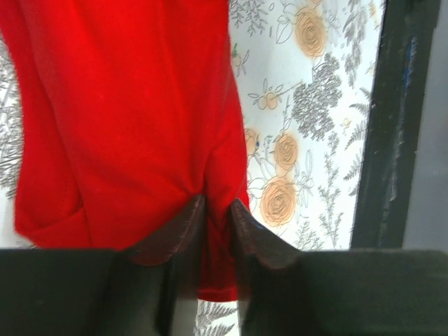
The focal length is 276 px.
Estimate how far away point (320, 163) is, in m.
0.249
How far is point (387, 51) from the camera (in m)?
0.309
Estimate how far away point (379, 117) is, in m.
0.305
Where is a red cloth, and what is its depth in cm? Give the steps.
Position in the image: (126, 119)
Opposite edges: (23, 150), (246, 150)
Apparent size = 246 - 23 = 223 px
Actual size ≈ 10.4 cm
Distance = focal length · actual size / apparent size = 276 · 10.4 / 223 = 12.9 cm
